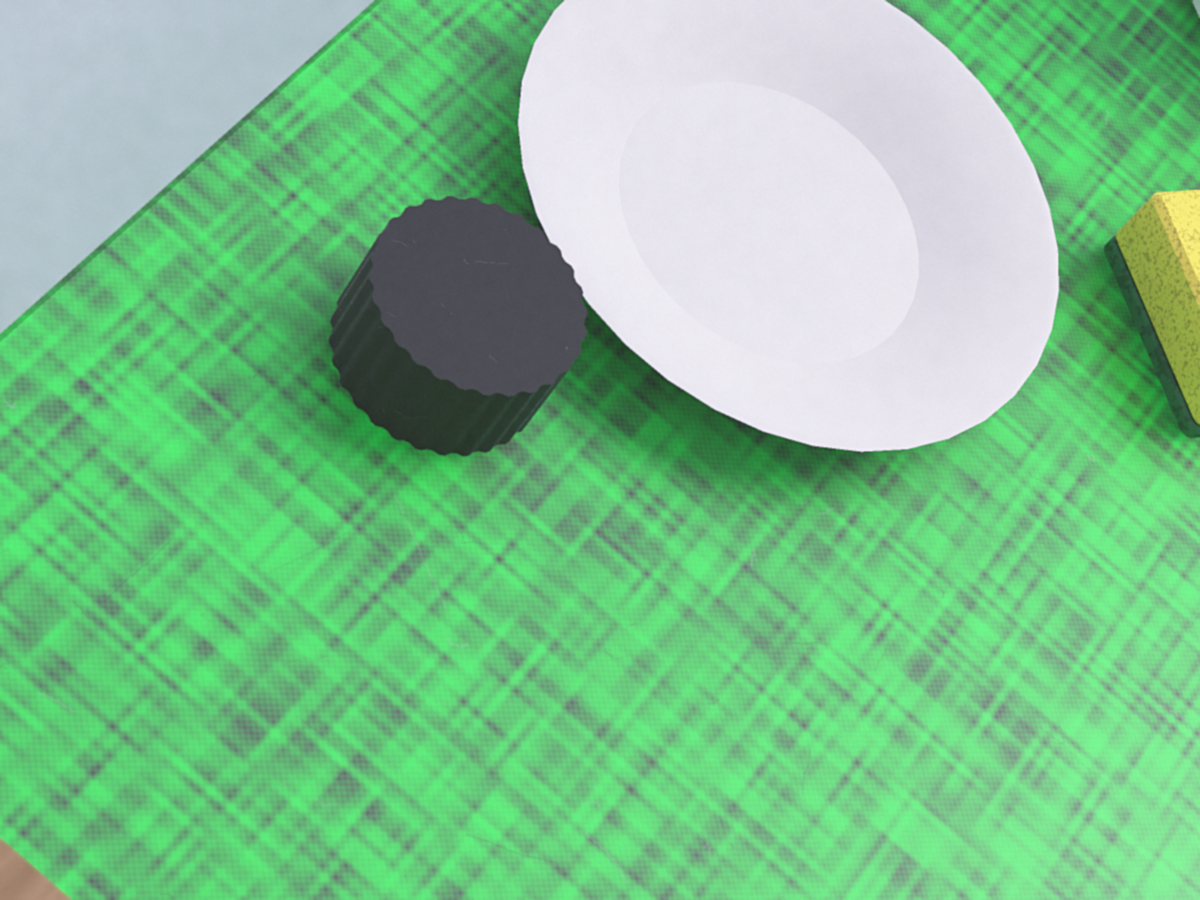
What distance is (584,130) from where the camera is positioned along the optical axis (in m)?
0.860

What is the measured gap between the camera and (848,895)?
0.787 metres

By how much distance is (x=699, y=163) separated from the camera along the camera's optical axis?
2.885 feet

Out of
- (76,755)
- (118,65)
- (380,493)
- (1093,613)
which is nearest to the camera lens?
(76,755)

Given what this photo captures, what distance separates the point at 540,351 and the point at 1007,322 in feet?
0.510

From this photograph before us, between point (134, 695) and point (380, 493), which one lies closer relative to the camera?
point (134, 695)

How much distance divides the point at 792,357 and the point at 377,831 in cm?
19.2

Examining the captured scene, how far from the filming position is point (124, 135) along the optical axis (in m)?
1.623

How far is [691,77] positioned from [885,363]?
99mm

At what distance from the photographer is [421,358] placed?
776 mm

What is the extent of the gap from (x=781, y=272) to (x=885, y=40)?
87 mm

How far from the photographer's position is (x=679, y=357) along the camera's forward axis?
0.828m

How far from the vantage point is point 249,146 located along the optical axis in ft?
2.709

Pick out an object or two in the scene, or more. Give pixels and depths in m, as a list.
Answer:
- cap (457, 326): 0.785 m

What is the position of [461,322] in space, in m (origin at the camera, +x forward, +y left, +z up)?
(0.786, 0.034, 0.031)

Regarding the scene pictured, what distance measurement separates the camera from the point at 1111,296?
92.3cm

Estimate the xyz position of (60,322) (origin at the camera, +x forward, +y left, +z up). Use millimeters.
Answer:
(777, 131, 31)

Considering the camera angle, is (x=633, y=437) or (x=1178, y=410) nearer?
(x=633, y=437)
